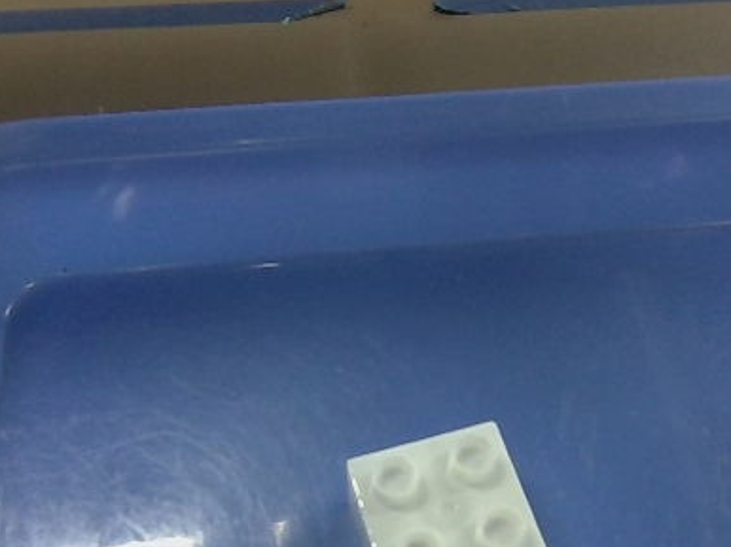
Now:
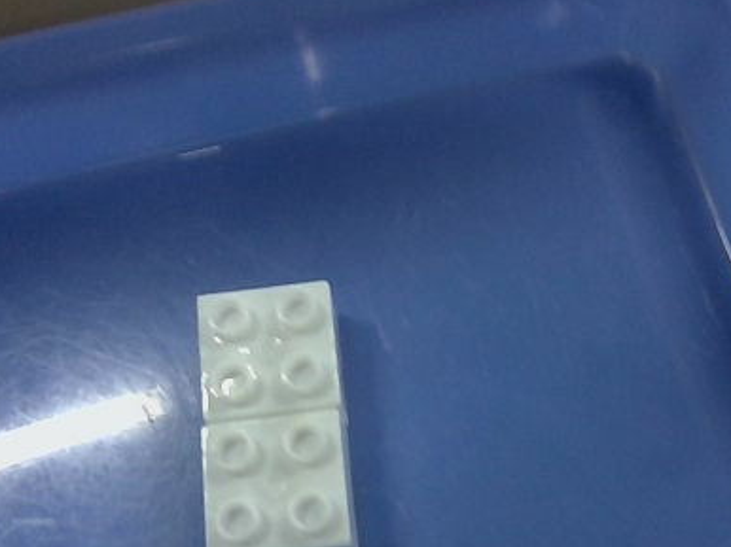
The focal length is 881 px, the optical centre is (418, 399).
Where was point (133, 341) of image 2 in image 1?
[264, 450]
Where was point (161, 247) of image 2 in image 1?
[308, 350]
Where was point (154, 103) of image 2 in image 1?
[327, 197]
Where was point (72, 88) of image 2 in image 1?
[247, 167]
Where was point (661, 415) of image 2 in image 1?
out of view
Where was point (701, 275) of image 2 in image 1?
out of view
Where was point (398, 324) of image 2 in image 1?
[574, 470]
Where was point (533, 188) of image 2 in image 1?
[728, 341]
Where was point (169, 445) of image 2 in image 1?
out of view
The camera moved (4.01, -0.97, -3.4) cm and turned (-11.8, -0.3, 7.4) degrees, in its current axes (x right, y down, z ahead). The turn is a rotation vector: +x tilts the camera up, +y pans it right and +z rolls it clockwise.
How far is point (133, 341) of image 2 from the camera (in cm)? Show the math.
In image 1: (264, 450)
Lens distortion: small
Corrected for the turn = (264, 450) rotated by (11.8, 0.3, -7.4) degrees = (264, 287)
Shift in x = 264 - 133 = 131 px
Pixels from centre = 264 - 418 = -154 px
Depth = (focal length · move right - pixels from centre · move ahead) / shift = (881 · 4.01 - (-154) · (-3.4)) / 131 = (3532.81 - 523.6) / 131 = 3009.21 / 131 = 23.0 cm
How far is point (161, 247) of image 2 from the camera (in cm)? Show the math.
In image 1: (308, 350)
Lens distortion: small
Corrected for the turn = (308, 350) rotated by (11.8, 0.3, -7.4) degrees = (292, 179)
Shift in x = 292 - 161 = 131 px
Pixels from centre = 292 - 418 = -126 px
Depth = (focal length · move right - pixels from centre · move ahead) / shift = (881 · 4.01 - (-126) · (-3.4)) / 131 = (3532.81 - 428.4) / 131 = 3104.41 / 131 = 23.7 cm
